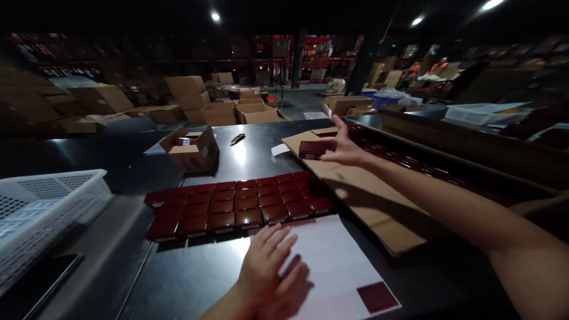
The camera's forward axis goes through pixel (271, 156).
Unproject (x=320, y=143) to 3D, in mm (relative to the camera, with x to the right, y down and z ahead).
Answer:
(117, -42, 332)

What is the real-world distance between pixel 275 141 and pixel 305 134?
7.87 inches

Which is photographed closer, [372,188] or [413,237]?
[413,237]

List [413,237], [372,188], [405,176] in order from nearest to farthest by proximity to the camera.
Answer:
1. [405,176]
2. [413,237]
3. [372,188]

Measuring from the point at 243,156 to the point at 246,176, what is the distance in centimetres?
18.0

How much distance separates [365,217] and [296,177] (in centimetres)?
21.7

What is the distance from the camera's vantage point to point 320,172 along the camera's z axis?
1.560 feet

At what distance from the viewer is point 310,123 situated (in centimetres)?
111.7

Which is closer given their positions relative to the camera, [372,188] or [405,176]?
[405,176]

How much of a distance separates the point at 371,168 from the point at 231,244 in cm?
39.7

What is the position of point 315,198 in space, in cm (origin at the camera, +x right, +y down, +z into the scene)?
(12.4, 15.1, 38.9)

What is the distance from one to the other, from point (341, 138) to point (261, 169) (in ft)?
1.260

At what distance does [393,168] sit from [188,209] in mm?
480

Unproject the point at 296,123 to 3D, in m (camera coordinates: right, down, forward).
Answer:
(0.195, -0.344, 1.087)

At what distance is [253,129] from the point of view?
1003mm

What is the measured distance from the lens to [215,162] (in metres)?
0.655

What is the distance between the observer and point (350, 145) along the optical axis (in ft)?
0.962

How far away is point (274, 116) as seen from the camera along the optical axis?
2.160 meters

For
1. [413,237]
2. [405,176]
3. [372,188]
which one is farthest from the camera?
[372,188]

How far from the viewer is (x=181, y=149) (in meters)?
0.521

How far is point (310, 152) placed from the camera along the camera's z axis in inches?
13.47

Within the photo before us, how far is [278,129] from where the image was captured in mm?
1002
